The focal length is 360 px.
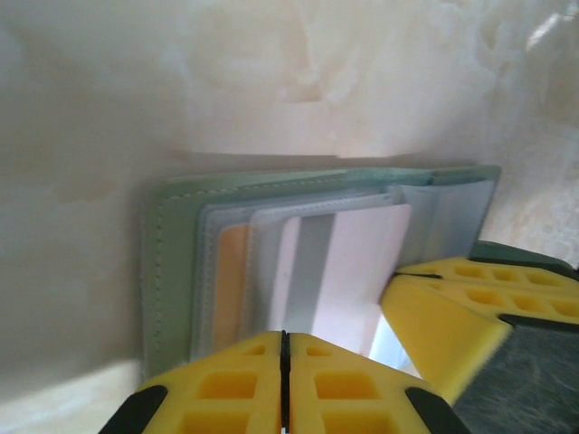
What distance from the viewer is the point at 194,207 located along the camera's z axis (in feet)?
0.26

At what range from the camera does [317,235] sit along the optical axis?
10.1 centimetres

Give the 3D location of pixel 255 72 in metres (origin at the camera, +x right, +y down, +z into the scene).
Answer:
(-0.006, -0.033, 0.080)

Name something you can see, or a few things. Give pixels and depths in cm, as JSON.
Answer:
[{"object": "bench", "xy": [137, 91], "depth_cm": 6.7}, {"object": "golden-yellow card", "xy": [232, 271], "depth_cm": 8.8}, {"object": "pale card", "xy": [362, 262], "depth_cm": 11.6}]

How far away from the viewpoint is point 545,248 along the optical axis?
0.29 m

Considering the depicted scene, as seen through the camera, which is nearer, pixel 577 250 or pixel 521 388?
pixel 521 388

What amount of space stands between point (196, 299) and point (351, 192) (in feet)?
0.17

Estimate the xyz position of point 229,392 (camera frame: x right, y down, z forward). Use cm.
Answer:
(-1.1, 3.5, 7.3)

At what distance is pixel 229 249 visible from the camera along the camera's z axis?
0.09 meters

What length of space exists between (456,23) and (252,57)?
3.08 inches

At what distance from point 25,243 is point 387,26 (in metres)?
0.10

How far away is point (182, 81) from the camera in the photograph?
71 mm

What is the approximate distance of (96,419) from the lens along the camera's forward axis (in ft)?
0.29

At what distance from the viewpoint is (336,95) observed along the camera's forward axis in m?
0.10

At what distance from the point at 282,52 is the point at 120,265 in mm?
60

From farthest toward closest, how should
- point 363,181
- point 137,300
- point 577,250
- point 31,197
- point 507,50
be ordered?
point 577,250, point 507,50, point 363,181, point 137,300, point 31,197

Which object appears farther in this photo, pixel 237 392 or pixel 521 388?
pixel 521 388

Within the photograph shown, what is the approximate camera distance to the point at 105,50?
0.06m
